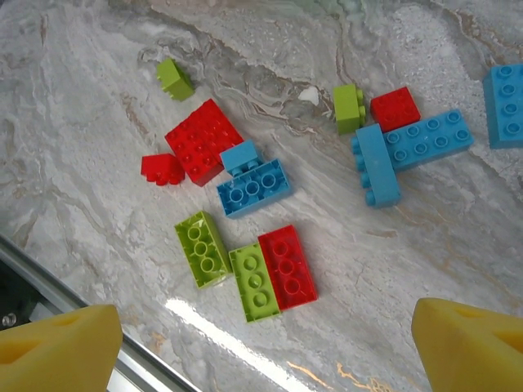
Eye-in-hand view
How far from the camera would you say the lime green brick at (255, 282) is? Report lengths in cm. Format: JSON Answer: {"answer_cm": 28.1}
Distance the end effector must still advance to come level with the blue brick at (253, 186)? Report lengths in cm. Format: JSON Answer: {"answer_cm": 20.0}
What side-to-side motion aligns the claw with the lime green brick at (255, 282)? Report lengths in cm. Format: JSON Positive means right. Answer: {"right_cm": -0.7}
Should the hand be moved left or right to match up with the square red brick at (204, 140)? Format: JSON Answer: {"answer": "left"}
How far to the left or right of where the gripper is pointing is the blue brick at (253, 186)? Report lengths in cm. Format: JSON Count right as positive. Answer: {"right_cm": -0.8}
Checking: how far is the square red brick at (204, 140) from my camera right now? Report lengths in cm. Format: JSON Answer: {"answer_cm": 31.4}
